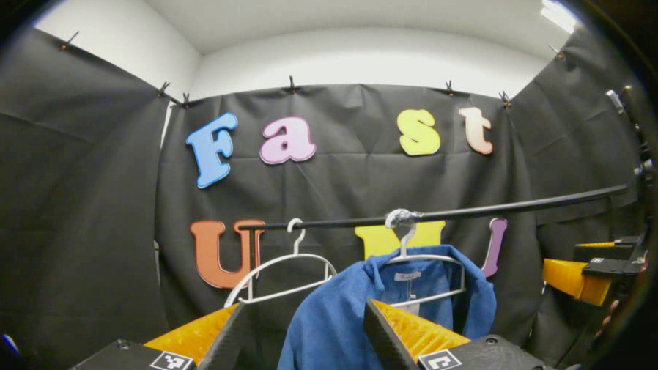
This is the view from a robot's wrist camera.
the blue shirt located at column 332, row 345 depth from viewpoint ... 26.5 cm
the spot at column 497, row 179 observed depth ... 72.4 cm
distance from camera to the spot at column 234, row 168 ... 83.6 cm
